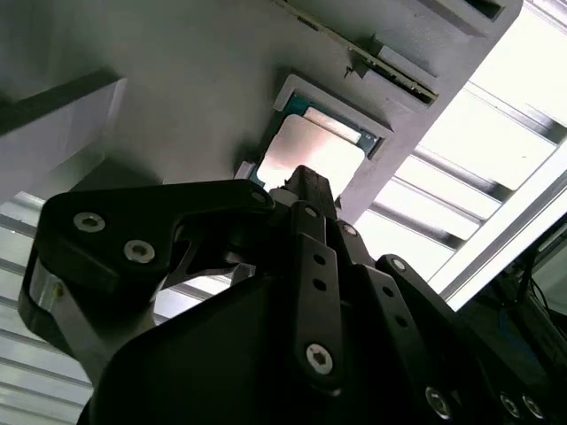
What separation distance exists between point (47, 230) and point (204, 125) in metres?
0.119

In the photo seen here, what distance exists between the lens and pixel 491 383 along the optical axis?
81mm

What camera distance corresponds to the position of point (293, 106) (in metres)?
0.159

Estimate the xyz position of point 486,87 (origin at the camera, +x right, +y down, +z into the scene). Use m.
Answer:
(0.099, -0.060, 0.169)

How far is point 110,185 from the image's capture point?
177 mm

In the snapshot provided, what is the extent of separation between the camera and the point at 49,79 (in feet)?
0.557

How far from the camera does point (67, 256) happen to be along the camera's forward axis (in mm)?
69

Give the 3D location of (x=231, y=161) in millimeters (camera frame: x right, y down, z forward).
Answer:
(-27, -26, 188)

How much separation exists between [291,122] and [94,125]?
91 millimetres

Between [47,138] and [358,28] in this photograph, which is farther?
[358,28]

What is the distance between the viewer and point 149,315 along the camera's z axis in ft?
0.244

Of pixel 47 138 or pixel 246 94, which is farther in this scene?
pixel 246 94

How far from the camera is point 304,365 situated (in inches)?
2.39

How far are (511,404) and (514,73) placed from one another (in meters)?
0.152

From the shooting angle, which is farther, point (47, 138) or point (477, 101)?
point (477, 101)

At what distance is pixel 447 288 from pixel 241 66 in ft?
0.634

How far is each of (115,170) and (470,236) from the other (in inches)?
8.38

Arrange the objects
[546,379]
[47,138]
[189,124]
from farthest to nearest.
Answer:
1. [546,379]
2. [189,124]
3. [47,138]

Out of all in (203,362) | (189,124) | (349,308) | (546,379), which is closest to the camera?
(203,362)

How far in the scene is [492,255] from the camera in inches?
8.71

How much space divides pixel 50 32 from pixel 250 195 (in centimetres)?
13.2

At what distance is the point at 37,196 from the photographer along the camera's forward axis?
0.207 metres

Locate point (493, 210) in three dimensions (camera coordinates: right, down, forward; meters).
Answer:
(0.125, 0.000, 0.206)
